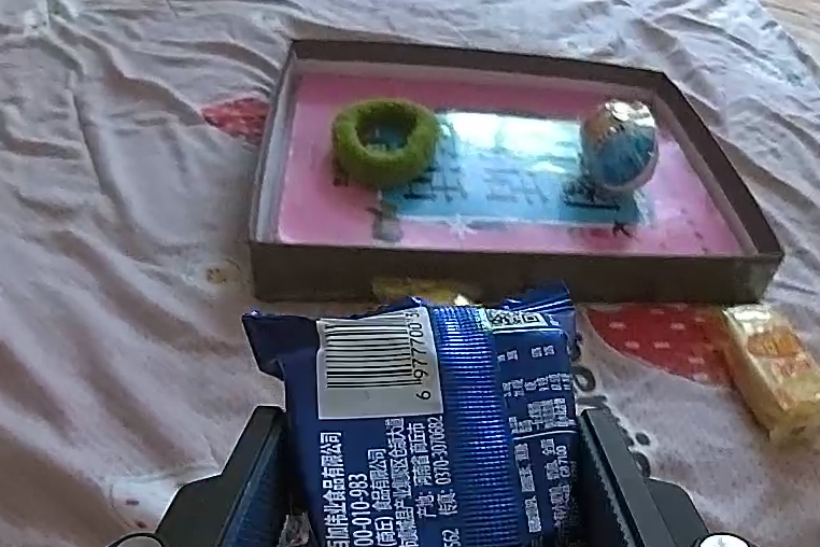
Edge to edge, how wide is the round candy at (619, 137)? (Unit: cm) 5.0 centimeters
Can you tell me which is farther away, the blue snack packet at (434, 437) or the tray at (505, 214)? the tray
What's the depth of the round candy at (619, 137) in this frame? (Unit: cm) 39.8 centimeters
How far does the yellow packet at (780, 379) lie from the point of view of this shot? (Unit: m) 0.285 meters
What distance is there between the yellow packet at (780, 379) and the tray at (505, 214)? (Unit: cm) 18.7 centimeters
